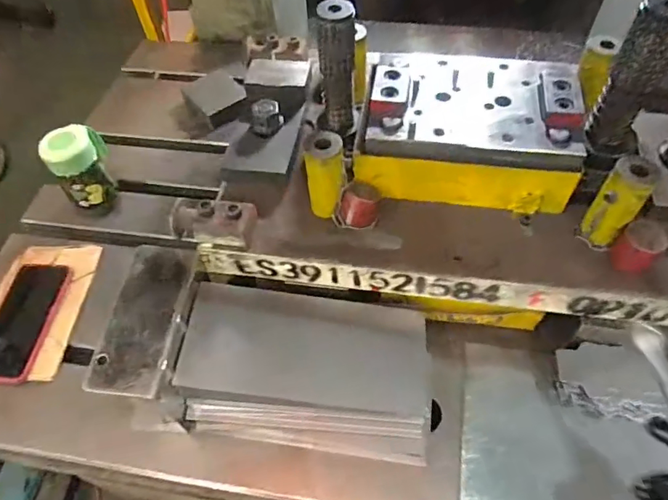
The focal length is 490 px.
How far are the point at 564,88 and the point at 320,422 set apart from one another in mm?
448

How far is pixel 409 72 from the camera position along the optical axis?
1.857 feet

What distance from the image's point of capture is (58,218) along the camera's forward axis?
740mm

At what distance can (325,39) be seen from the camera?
0.506 m

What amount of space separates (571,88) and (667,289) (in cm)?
23.1

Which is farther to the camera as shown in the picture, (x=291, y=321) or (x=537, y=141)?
(x=291, y=321)

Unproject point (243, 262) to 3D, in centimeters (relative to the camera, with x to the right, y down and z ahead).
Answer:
(-10.2, 1.4, 55.9)

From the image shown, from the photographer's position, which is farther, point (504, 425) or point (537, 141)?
point (504, 425)

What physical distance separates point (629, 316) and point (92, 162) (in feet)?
2.294

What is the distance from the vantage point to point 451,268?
1.762 ft

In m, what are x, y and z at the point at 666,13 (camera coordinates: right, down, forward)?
(0.292, -0.208, 0.433)

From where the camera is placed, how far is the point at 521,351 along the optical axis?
587 millimetres

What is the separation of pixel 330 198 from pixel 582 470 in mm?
398

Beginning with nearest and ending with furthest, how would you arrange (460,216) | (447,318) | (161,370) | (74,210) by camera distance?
(161,370)
(460,216)
(447,318)
(74,210)

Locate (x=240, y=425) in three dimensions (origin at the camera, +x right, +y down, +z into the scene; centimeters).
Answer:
(-10.4, 19.5, 54.7)

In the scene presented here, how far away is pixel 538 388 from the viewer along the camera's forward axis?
0.568 meters

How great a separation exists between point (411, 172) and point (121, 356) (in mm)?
355

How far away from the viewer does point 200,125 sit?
34.92 inches

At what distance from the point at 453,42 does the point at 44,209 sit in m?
1.052

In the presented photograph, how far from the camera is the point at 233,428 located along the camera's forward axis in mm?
550

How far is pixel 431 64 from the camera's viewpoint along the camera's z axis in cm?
58.6

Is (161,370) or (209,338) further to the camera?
(209,338)

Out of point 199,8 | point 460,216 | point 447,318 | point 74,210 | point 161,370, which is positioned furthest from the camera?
point 199,8
